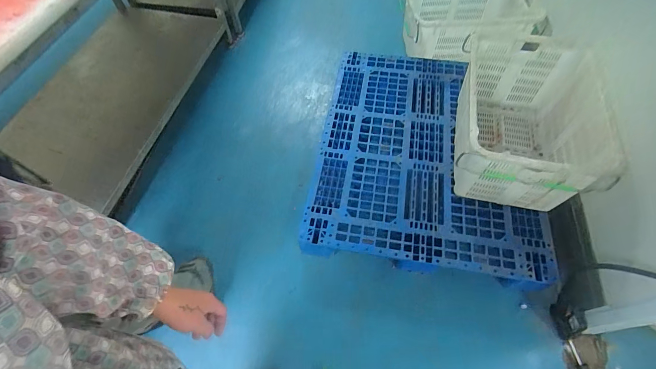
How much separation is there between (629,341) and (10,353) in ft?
5.546

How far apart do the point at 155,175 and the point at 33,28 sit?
0.779 metres

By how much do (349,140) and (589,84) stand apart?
100.0 centimetres

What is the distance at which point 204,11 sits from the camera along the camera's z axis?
2042 millimetres

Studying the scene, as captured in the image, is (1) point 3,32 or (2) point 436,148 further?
(2) point 436,148

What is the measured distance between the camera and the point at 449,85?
64.98 inches

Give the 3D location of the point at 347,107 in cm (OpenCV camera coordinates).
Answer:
(9.9, -38.4, 161.7)

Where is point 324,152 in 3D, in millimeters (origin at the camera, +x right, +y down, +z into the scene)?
(-15, -149, 1519)

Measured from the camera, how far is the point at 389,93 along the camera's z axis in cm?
164.3

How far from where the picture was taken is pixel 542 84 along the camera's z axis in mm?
1462

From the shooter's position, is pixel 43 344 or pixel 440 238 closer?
pixel 43 344

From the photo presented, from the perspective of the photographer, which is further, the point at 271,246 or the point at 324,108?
the point at 324,108

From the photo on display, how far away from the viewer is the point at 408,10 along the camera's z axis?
1648 millimetres

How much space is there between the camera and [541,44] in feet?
4.495

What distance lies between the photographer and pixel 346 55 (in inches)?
69.97

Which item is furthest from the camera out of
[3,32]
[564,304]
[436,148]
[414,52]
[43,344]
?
[414,52]

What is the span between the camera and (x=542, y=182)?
112.2cm

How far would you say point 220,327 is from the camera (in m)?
0.577

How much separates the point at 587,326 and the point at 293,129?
1465mm

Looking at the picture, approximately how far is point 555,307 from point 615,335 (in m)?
0.248

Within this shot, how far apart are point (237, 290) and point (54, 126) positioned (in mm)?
1210

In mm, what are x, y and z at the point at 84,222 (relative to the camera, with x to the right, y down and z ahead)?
(-295, 46, 394)

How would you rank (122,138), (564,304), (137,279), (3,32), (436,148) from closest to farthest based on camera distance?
1. (137,279)
2. (3,32)
3. (564,304)
4. (436,148)
5. (122,138)
